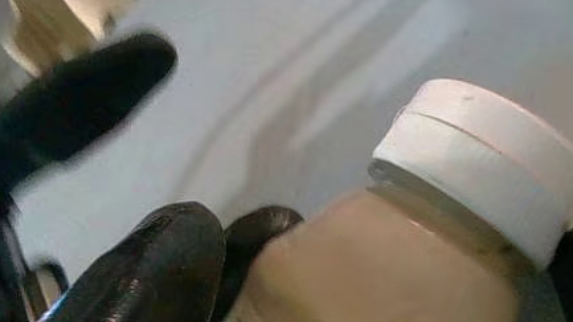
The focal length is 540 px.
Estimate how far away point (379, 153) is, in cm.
9.7
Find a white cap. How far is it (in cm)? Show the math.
Pixel: (488, 159)
Endpoints: (463, 206), (526, 110)
Apparent span = √((526 − 463)² + (206 − 110)²) = 115 px
True span ≈ 1.8 cm
Distance from the camera = focal length × true span / apparent span = 540 × 1.8 / 115 = 8.5 cm
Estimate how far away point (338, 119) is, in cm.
17.3
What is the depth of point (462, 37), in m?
0.151
